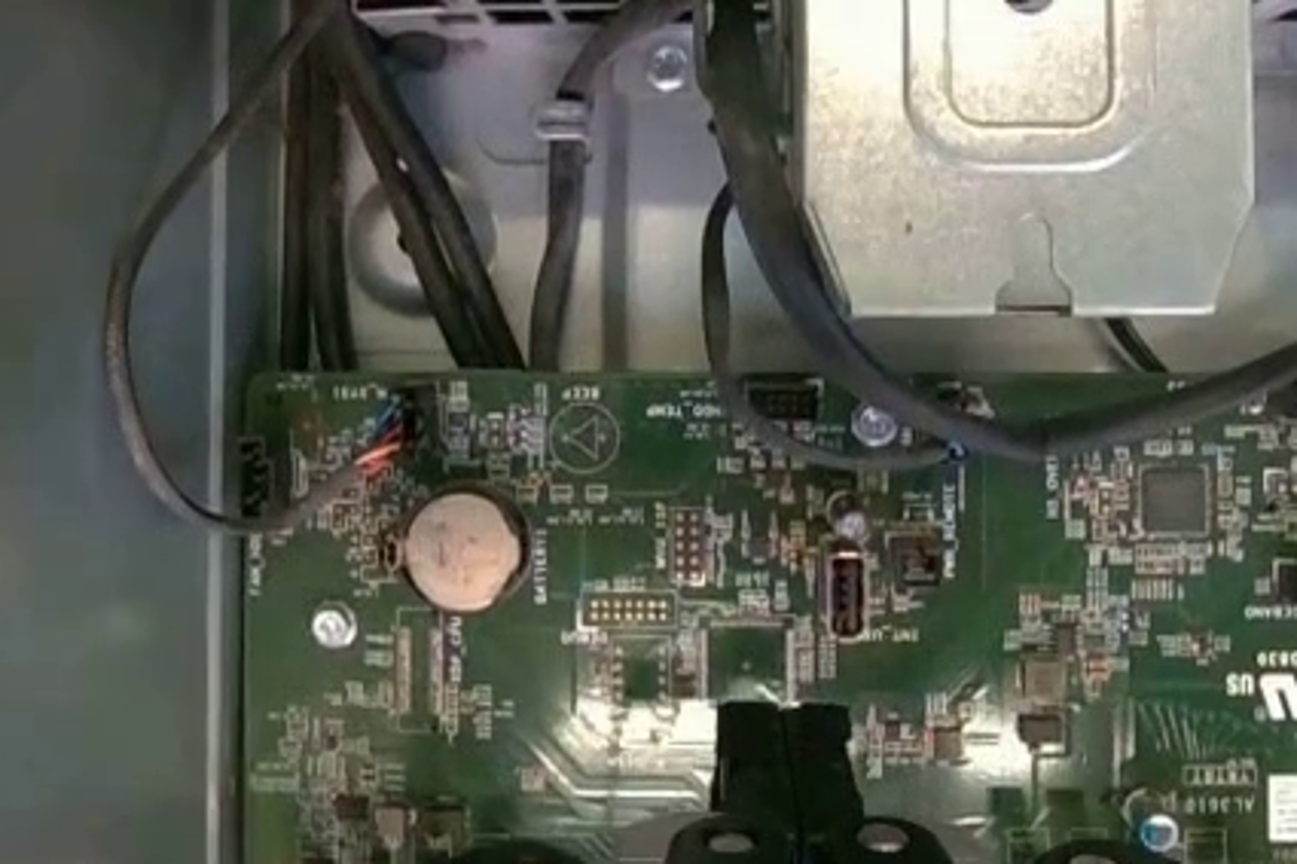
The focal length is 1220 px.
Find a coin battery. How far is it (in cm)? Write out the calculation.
Position in the image: (465, 541)
Edge pixels: (401, 551), (526, 551)
Size in the image = 526 - 401 = 125 px
Real size ~ 2.2 cm
Distance from the camera = focal length * real size / size in the image = 1220 * 2.2 / 125 = 21.5 cm
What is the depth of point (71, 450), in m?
0.164
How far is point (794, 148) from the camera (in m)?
0.137
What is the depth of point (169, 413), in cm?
19.1
